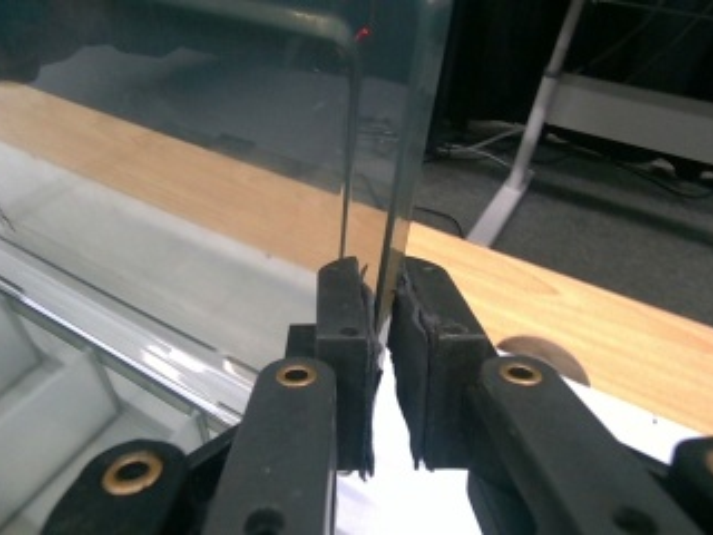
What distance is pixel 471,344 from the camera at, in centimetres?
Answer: 7.7 cm.
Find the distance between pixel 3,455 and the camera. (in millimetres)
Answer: 151 mm.
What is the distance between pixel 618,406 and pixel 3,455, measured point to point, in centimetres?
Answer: 23.8 cm.
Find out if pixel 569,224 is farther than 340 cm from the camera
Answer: Nope.
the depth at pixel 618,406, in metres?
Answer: 0.216 m.
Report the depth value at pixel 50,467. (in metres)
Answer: 0.168 m.
